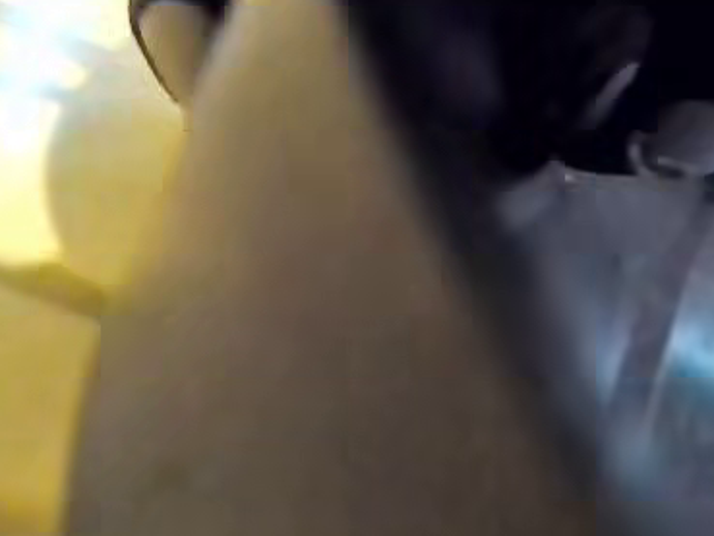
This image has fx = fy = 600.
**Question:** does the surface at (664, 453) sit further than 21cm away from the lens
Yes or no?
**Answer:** No.

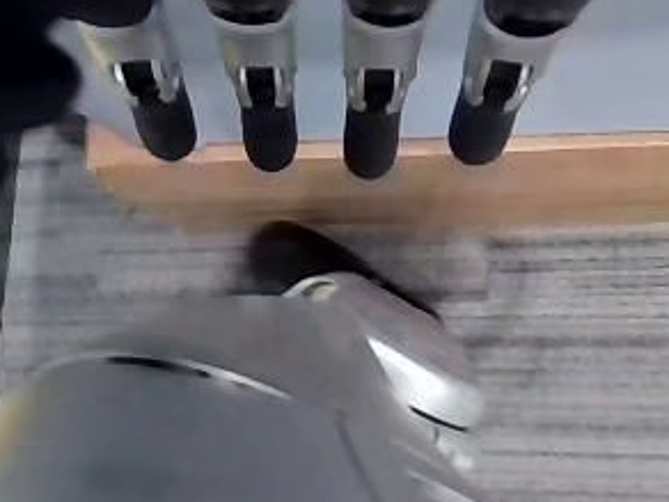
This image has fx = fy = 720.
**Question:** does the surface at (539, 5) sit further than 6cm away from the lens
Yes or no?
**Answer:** Yes.

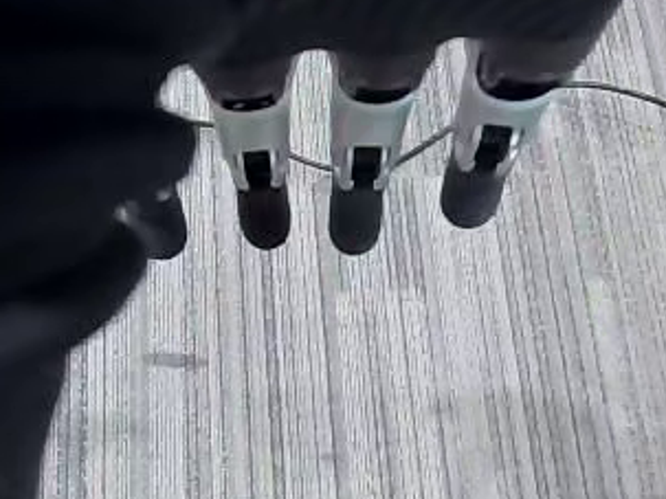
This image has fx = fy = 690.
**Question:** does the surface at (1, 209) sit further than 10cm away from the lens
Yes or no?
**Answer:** No.

